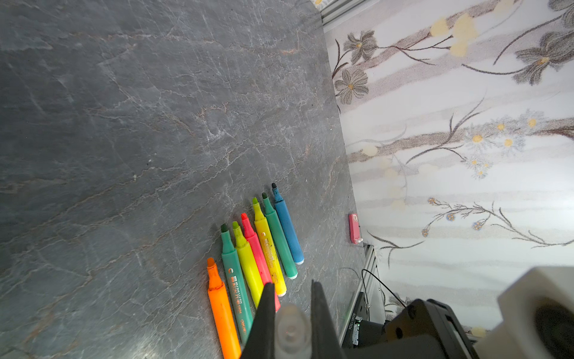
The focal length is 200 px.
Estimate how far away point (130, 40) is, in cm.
15.6
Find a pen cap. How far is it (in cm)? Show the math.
Pixel: (291, 320)
Edges: (274, 331), (311, 331)
Span in the image = 311 - 274 = 37 px
Physical span ≈ 1.2 cm
Distance from the camera = focal length · physical span / span in the image = 200 · 1.2 / 37 = 6.5 cm
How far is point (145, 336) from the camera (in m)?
0.141
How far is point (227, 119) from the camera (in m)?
0.229
